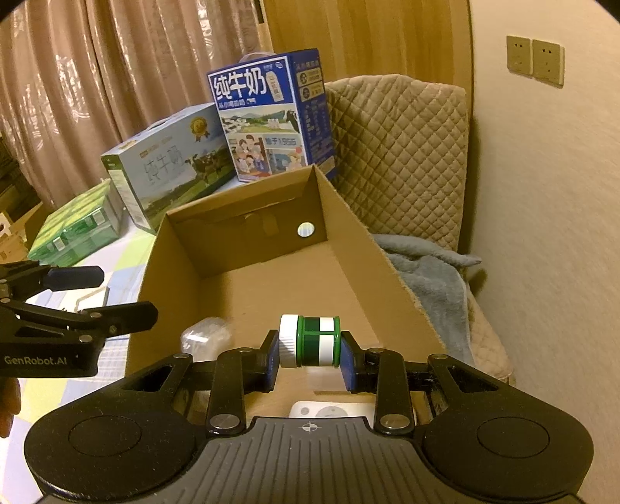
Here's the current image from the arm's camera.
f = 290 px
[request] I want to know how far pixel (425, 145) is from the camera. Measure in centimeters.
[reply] 61.4 cm
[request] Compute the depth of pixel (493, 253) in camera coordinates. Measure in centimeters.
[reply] 71.3 cm
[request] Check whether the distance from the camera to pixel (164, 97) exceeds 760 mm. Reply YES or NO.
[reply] YES
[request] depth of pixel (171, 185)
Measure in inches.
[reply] 21.8 in
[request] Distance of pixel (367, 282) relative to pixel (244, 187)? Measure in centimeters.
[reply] 19.8 cm
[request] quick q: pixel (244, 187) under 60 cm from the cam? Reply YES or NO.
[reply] YES
